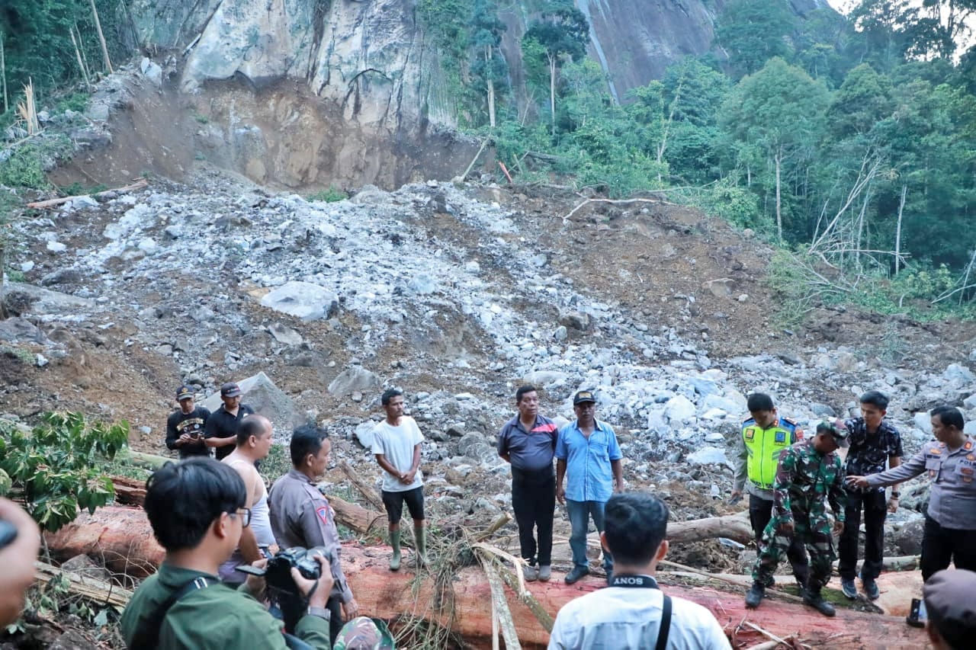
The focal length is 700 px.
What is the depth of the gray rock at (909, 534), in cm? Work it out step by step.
Edge pixels: (916, 518), (916, 555)
True size ≈ 28.4 cm
Size in pixels = 555 - 518 = 37 px
Distance = focal length × true size / size in pixels = 700 × 28.4 / 37 = 537.3 cm
